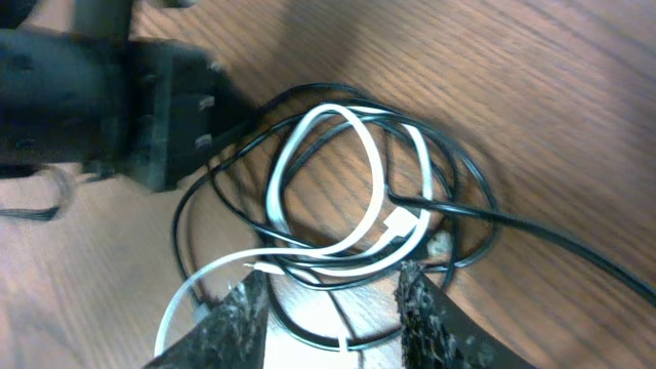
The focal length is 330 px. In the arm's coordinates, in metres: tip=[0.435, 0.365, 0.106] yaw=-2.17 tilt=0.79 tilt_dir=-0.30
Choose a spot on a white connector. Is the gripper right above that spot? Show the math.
White connector: pixel (402, 219)
Where the gripper would land: (379, 299)
Offset right in the picture ≈ 0.016 m
Offset up in the picture ≈ 0.046 m
Picture right, in the arm's axes = (cos(yaw), sin(yaw)) = (cos(-2.17), sin(-2.17)) = (-0.564, -0.826)
Picture up, in the arm's axes = (-sin(yaw), cos(yaw)) = (0.826, -0.564)
Move = offset right × picture right + offset up × picture up = 0.016 × (-0.564, -0.826) + 0.046 × (0.826, -0.564) = (0.029, -0.039) m
Goal = tip + move = (0.435, 0.365) + (0.029, -0.039) = (0.464, 0.326) m
Length of the move = √(0.029² + (-0.039)²) = 0.049 m
Lined up (within 0.02 m)? 0.049 ≥ 0.02, so no
